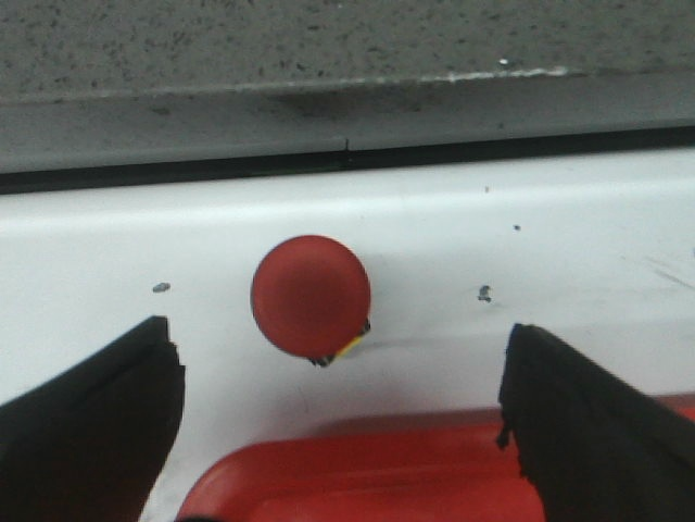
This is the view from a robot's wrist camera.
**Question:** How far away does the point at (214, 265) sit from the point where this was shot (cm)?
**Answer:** 24.7 cm

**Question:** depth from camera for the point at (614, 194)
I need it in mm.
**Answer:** 261 mm

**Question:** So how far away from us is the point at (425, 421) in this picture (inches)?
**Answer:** 8.8 in

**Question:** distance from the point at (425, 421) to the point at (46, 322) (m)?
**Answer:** 0.172 m

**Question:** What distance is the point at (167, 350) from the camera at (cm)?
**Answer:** 9.5 cm

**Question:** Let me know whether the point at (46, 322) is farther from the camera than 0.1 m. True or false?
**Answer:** true

